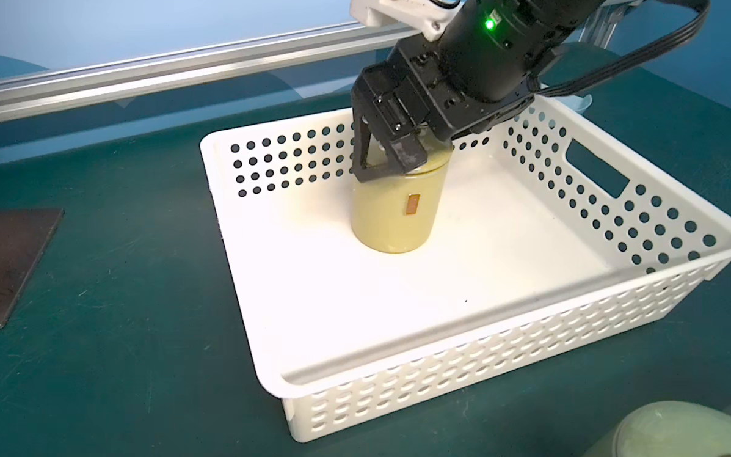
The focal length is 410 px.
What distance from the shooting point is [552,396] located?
11.59 inches

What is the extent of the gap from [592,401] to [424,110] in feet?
0.71

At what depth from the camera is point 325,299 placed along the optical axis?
330 mm

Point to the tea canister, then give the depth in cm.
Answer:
(395, 215), 34.9 cm

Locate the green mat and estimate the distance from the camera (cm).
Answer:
[116,374], 26.8 cm

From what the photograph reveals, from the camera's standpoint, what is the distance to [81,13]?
0.42 metres

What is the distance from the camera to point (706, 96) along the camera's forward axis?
66.9 cm

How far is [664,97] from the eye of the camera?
0.63 meters

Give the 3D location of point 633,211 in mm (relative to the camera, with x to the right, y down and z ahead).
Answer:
(217, -11, 374)

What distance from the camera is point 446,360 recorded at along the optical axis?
0.804 ft

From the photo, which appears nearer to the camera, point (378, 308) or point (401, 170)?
point (401, 170)

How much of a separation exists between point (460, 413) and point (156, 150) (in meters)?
0.42

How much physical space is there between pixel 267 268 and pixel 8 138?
1.166ft

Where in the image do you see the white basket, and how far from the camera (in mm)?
[492,366], 283 mm

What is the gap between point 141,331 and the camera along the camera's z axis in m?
0.29

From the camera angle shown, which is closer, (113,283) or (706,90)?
(113,283)

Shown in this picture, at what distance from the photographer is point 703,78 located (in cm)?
67.7

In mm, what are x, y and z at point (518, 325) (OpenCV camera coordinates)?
(87, 54, 249)

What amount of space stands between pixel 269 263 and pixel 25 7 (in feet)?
1.19

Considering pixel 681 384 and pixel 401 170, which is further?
pixel 681 384
